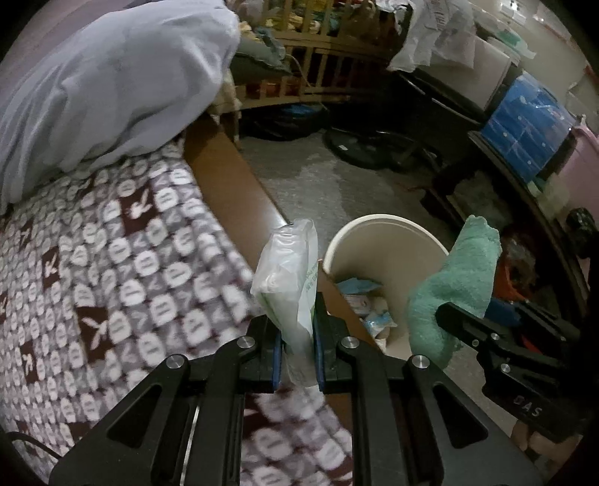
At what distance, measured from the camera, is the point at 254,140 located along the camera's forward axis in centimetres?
101.5

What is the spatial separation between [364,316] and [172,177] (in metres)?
0.446

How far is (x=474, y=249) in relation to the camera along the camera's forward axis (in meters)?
0.134

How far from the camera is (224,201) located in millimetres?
239

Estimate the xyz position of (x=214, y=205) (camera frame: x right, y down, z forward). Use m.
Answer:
(-0.088, -0.042, 0.235)

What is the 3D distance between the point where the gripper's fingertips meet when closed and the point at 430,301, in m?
0.098

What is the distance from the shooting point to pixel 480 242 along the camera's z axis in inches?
5.27

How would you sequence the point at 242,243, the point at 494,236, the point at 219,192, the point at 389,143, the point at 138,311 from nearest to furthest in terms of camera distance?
the point at 494,236 → the point at 138,311 → the point at 242,243 → the point at 219,192 → the point at 389,143

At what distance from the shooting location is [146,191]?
0.218 m

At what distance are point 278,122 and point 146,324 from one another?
99.1 centimetres

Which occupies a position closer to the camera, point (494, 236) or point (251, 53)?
point (494, 236)

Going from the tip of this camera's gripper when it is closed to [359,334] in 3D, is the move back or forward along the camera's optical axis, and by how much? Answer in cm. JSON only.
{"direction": "forward", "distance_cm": 5.4}

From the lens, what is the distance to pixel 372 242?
41.6cm

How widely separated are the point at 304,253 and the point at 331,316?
3.2cm

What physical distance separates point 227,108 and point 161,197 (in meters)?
0.203

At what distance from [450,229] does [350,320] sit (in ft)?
3.244

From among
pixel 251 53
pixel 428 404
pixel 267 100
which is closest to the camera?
pixel 428 404

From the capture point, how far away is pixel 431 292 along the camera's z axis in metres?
0.145

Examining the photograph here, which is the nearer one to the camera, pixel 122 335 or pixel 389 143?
pixel 122 335

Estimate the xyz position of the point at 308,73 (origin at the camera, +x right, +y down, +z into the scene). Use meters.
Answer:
(0.054, -0.737, 0.794)

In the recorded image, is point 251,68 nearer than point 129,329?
No

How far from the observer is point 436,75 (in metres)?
0.687

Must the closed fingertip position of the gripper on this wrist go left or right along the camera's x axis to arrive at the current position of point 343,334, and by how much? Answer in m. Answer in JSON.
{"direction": "right", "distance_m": 0.019}

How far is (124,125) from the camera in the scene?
7.65 inches

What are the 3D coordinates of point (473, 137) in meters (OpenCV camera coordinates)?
(0.665, -0.401, 0.606)

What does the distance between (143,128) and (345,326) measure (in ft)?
1.003

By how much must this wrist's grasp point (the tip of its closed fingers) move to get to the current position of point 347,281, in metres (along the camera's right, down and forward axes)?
(0.109, 0.043, 0.340)
